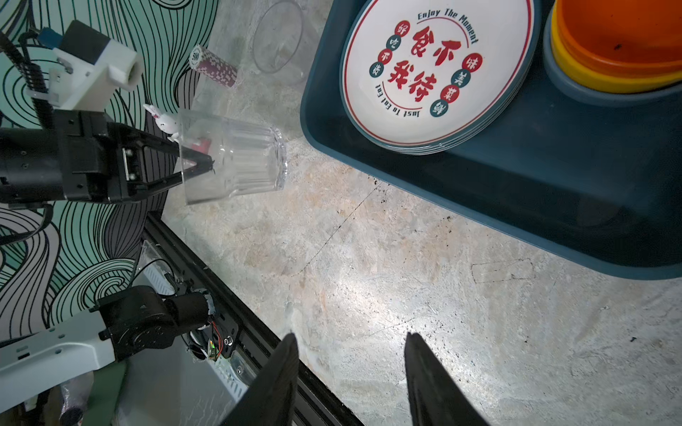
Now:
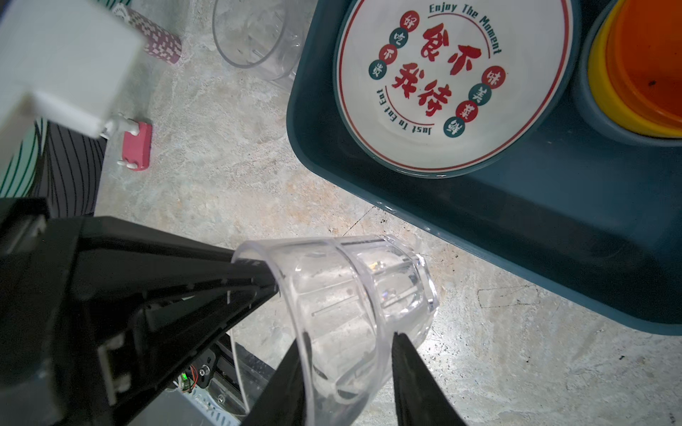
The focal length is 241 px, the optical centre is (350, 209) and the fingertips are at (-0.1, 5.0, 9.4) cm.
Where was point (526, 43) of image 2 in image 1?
[498, 31]
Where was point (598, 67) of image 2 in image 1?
[554, 36]
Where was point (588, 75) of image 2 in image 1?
[552, 48]
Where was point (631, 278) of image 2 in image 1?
[627, 242]
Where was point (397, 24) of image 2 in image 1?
[392, 32]
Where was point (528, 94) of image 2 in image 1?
[500, 72]
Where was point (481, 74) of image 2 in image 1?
[461, 61]
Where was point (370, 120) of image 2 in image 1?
[369, 110]
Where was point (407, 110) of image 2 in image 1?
[400, 99]
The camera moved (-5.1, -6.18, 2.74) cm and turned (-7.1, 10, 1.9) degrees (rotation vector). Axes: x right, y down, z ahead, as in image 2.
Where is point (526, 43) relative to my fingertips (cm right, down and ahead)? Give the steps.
In image 1: (498, 31)
Lens distortion: small
Corrected for the turn = (498, 31) rotated by (7.1, -10, -1.9) degrees = (451, -5)
Disparity in x = 451 - 526 = -75 px
Pixels from centre = 451 - 350 = 101 px
Depth = (focal length * move right - pixels from centre * move ahead) / disparity = (241 * (-5.1) - 101 * 2.74) / (-75) = (-1229.1 - 276.74) / (-75) = -1505.84 / (-75) = 20.1 cm
Right of the camera: about 14.7 cm
Down from the camera: about -13.1 cm
From the fingertips = (right, down, depth) - fingertips = (14.7, -13.1, 20.1) - (-0.1, 5.0, 9.4) = (14.8, -18.1, 10.7) cm
Is that point where the fingertips would close? no
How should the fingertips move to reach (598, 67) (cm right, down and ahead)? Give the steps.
In image 1: (554, 36)
Lens distortion: small
Corrected for the turn = (554, 36) rotated by (7.1, -10, -1.9) degrees = (500, 6)
Disparity in x = 500 - 598 = -98 px
Pixels from centre = 500 - 350 = 150 px
Depth = (focal length * move right - pixels from centre * move ahead) / disparity = (241 * (-5.1) - 150 * 2.74) / (-98) = (-1229.1 - 411) / (-98) = -1640.1 / (-98) = 16.7 cm
Right of the camera: about 17.3 cm
Down from the camera: about -9.3 cm
From the fingertips = (right, down, depth) - fingertips = (17.3, -9.3, 16.7) - (-0.1, 5.0, 9.4) = (17.4, -14.3, 7.3) cm
Is that point where the fingertips would close? no
